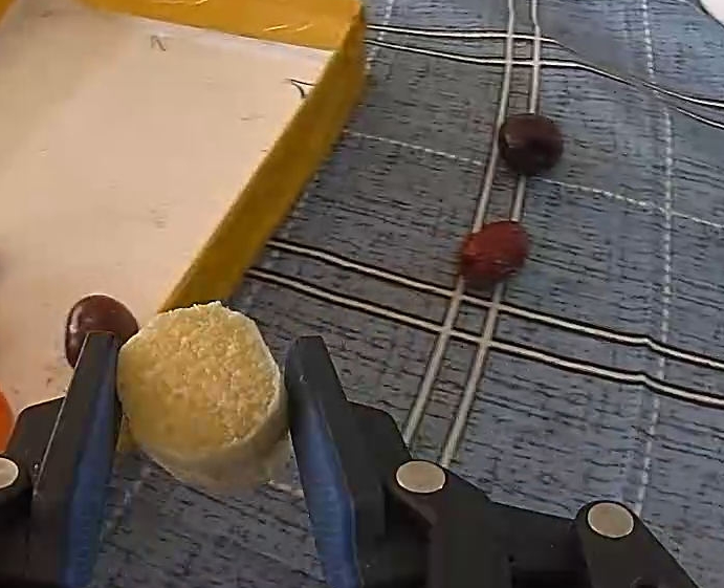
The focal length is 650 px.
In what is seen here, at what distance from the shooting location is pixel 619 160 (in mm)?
275

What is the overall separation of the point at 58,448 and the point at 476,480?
0.478 feet

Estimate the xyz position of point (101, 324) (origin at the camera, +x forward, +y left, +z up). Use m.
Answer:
(0.195, 0.083, -0.011)

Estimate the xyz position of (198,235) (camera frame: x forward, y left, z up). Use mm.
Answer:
(246, 64, 23)

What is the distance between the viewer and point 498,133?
0.936ft

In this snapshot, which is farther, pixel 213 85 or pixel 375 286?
pixel 213 85

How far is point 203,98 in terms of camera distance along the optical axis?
0.962ft

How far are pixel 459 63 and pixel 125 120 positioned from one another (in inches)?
6.72

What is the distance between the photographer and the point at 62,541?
0.225ft

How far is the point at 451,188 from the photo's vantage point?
0.266 meters

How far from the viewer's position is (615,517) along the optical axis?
0.081 m

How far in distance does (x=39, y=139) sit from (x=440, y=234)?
0.631 ft

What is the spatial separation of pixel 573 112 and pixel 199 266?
0.197 metres

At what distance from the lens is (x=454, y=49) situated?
0.319 m

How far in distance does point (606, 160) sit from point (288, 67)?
0.162m

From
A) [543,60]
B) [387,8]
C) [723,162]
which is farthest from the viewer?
[387,8]

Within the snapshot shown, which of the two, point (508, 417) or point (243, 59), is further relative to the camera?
point (243, 59)

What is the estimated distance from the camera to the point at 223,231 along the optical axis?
19.9 cm

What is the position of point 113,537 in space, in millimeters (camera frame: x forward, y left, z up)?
(181, 72, -79)

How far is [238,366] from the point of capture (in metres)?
0.106

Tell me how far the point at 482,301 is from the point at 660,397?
0.254 feet

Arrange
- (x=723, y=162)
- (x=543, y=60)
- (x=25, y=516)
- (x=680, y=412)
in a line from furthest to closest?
(x=543, y=60) > (x=723, y=162) > (x=680, y=412) > (x=25, y=516)

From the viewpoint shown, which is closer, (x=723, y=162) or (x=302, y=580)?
(x=302, y=580)
